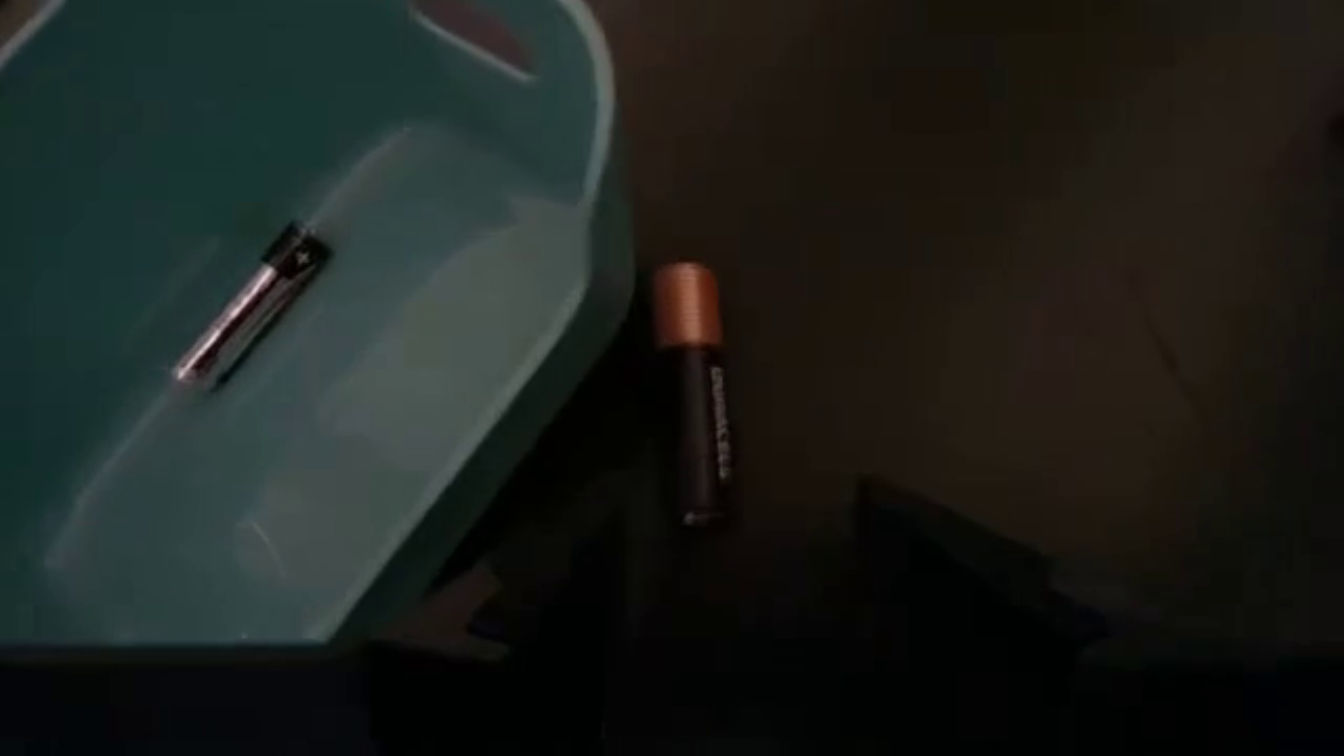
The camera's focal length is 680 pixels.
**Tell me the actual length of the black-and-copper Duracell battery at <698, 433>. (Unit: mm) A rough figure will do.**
52 millimeters or so.

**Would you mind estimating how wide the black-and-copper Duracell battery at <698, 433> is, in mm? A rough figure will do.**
Approximately 12 millimeters.

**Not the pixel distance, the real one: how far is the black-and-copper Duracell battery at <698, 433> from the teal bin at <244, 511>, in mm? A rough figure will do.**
Around 100 millimeters, point to point.

